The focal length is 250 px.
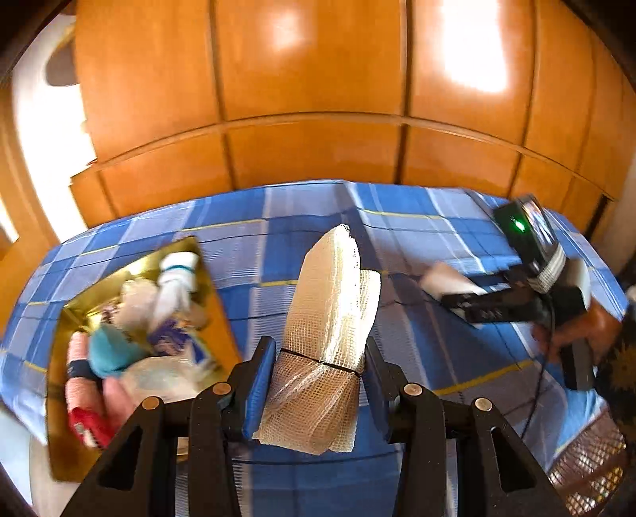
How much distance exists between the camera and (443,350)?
228 millimetres

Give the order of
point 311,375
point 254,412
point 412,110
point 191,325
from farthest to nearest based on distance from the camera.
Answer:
point 412,110 > point 191,325 > point 311,375 > point 254,412

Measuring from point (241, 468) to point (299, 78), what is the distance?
57.5cm

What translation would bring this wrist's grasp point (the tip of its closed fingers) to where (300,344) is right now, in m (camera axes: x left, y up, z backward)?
(0.006, 0.006, 0.028)

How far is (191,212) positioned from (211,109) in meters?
0.222

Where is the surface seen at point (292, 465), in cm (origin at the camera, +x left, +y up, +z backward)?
(1.9, -15.4, -15.7)

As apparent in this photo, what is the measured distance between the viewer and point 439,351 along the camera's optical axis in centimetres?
22.7

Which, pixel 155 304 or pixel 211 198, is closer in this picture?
pixel 155 304

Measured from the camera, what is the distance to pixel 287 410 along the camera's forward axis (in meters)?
0.087

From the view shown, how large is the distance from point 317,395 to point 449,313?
0.774 ft

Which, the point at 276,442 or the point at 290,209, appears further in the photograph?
the point at 290,209

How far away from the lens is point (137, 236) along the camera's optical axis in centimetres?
41.1

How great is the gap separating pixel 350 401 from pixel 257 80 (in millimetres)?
512

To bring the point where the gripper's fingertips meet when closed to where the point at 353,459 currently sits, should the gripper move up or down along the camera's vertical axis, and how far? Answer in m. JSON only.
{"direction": "down", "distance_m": 0.117}

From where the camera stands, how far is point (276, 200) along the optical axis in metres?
0.449

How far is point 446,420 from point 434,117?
56.6cm

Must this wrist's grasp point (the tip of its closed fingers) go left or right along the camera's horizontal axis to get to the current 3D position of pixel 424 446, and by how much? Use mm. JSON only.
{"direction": "right", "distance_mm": 28}

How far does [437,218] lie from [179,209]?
1.735 feet

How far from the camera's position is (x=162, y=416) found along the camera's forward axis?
0.190 ft

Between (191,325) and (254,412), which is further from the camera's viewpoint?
(191,325)

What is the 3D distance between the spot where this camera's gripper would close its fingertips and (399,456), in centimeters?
14.2

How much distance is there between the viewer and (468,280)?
0.273 m

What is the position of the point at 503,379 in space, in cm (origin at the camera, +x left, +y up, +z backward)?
(-20.6, -11.2, -19.2)

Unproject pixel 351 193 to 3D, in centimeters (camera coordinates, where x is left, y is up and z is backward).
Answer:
(-6.8, 15.8, -43.9)

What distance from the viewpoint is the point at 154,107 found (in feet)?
1.108

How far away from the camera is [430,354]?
0.226 metres

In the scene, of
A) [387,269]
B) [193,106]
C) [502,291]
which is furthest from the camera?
[193,106]
